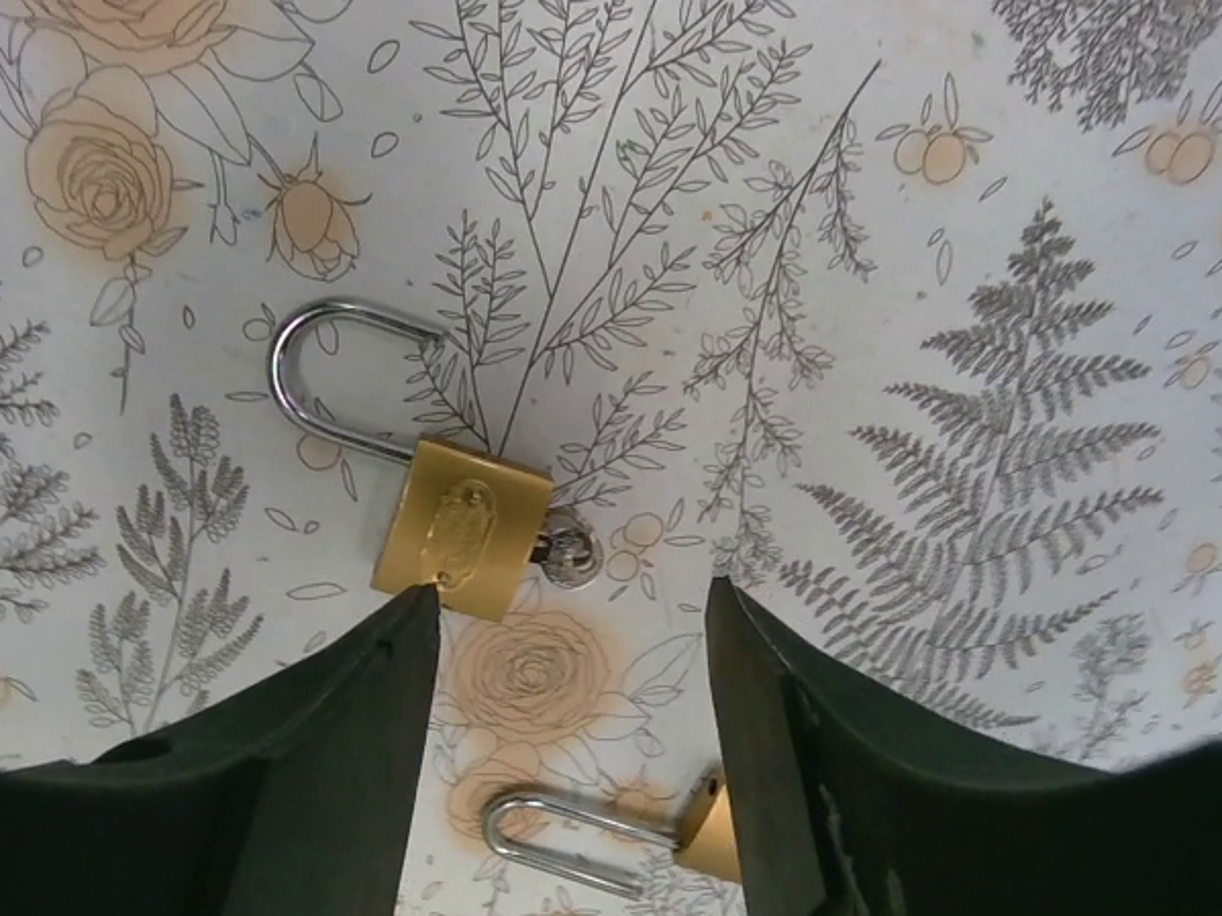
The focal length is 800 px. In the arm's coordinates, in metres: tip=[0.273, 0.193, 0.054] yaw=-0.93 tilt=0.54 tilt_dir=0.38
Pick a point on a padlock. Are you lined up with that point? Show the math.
Padlock: pixel (472, 521)
Spot straight below the gripper: (549, 524)
Offset right in the image: about -0.017 m
Offset up in the image: about 0.005 m
Image right, in the arm's axes = (cos(yaw), sin(yaw)) = (cos(-0.93), sin(-0.93)) = (0.598, -0.802)
Image up, in the arm's axes = (-sin(yaw), cos(yaw)) = (0.802, 0.598)
Move = offset right * image right + offset up * image up = -0.017 * (0.598, -0.802) + 0.005 * (0.802, 0.598) = (-0.006, 0.017) m
New position = tip + move = (0.273, 0.193) + (-0.006, 0.017) = (0.267, 0.210) m
Distance to move = sqrt((-0.006)^2 + 0.017^2) = 0.018 m
Lined up (within 0.02 m)? 0.018 < 0.02, so yes
